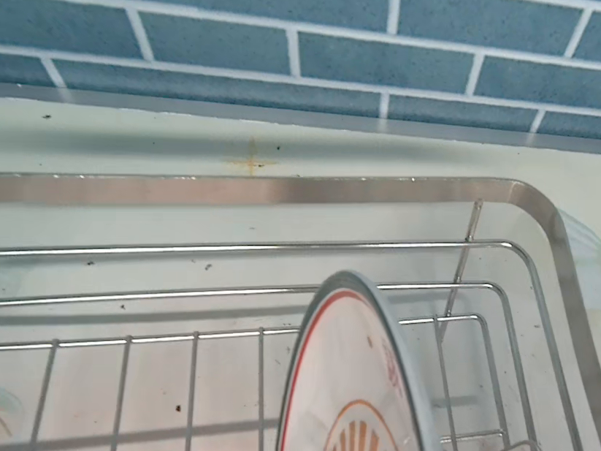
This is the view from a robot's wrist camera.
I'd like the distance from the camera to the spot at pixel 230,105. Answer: 39.8 centimeters.
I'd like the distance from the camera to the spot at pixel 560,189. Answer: 33.5 centimeters.
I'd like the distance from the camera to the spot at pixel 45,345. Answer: 29.4 centimeters.
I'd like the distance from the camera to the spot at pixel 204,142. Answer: 36.8 centimeters.
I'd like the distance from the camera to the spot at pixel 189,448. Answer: 25.8 centimeters.
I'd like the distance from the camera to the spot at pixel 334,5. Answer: 33.8 centimeters.
